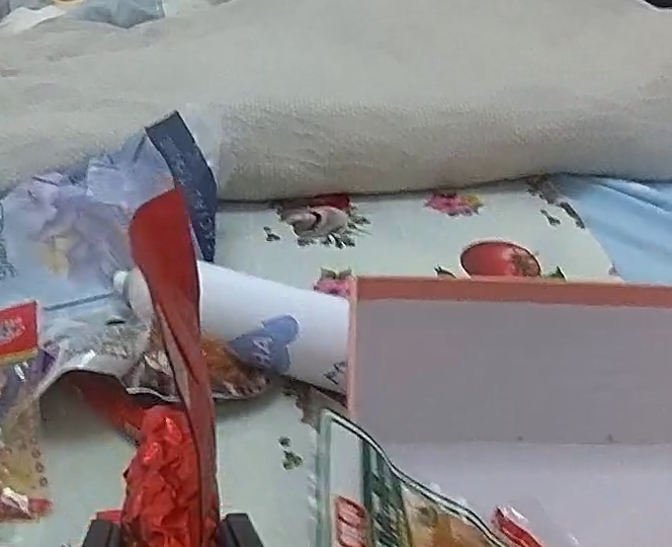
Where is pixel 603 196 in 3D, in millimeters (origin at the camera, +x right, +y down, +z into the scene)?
(268, -80, 712)

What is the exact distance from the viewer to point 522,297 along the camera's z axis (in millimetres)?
400

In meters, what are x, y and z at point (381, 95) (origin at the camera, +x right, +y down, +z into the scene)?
(0.047, -0.170, 0.710)

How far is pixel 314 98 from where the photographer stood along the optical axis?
696 millimetres

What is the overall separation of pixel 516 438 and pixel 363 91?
15.34 inches

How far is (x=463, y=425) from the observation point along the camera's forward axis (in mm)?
447

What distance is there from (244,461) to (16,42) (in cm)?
70.3

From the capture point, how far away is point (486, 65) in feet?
2.49

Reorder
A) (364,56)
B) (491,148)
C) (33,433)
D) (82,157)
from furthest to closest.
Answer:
(364,56), (491,148), (82,157), (33,433)

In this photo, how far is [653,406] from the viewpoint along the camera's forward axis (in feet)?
1.43

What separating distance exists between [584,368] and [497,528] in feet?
0.34

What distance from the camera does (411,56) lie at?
0.78 metres

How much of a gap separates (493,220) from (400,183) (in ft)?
0.31

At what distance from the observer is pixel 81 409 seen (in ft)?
1.54

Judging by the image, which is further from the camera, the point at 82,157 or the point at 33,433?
the point at 82,157

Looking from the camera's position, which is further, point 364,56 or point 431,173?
point 364,56

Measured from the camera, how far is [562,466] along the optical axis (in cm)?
43.7
